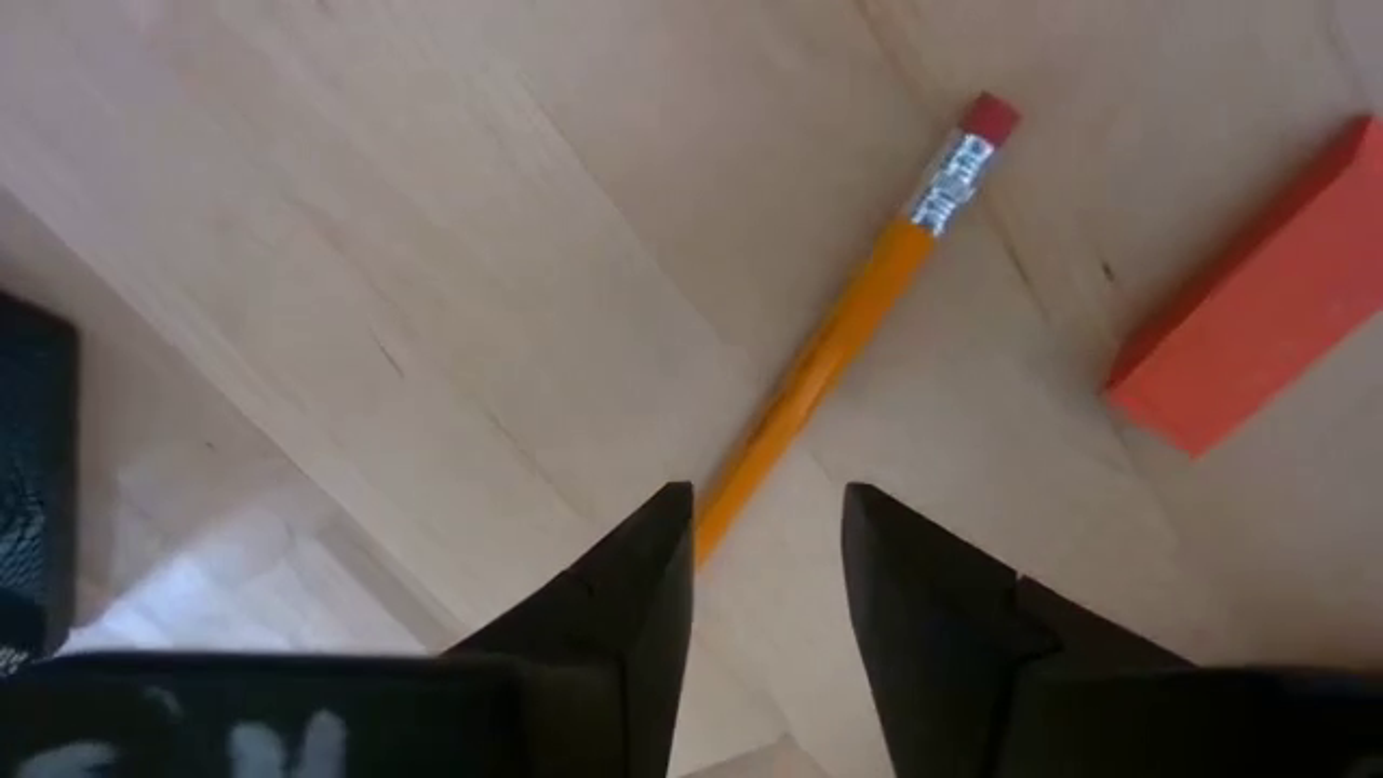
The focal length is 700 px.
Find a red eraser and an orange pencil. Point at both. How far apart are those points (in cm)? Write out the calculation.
Red eraser: pixel (1288, 292), depth ≈ 9.9 cm
Orange pencil: pixel (958, 169), depth ≈ 10.4 cm
Gap in the image plane ≈ 4.9 cm
Depth gap = 10.4 - 9.9 = 0.5 cm
Straight-line distance = sqrt(gap in the image plane^2 + depth gap^2) = sqrt(4.9^2 + 0.5^2) = 4.9 cm
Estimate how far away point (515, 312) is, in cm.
12.5
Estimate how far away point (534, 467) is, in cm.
13.9
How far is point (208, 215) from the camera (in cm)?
12.6
